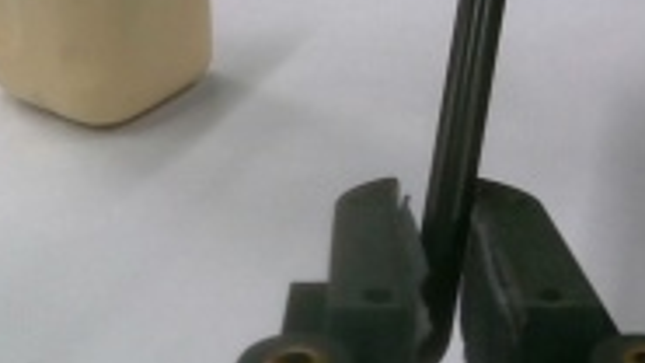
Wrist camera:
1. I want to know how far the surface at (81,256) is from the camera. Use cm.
26.8 cm
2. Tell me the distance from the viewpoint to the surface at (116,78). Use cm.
32.1 cm
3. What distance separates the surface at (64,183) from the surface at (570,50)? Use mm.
277 mm
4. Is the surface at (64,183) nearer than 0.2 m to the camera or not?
No
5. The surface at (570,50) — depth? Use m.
0.419 m
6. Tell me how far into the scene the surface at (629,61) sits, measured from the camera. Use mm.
410 mm
